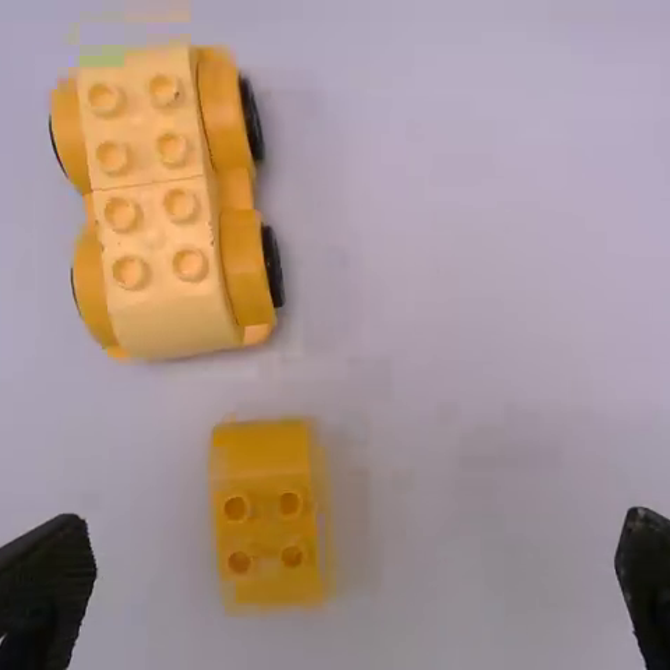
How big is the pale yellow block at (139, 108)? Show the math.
Real size ≈ 3.7 cm
Opposite edges: (131, 52), (151, 182)
Size in pixels = √((151 - 131)² + (182 - 52)²) = 132 px
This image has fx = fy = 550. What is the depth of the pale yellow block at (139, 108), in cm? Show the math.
Depth = focal length × real size / size in pixels = 550 × 3.7 / 132 = 15.4 cm
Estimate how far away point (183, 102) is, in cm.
15.2
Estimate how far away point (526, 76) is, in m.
0.193
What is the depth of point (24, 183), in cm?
18.6
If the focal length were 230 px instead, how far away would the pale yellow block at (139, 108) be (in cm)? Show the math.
Depth = focal length × real size / size in pixels = 230 × 3.7 / 132 = 6.4 cm
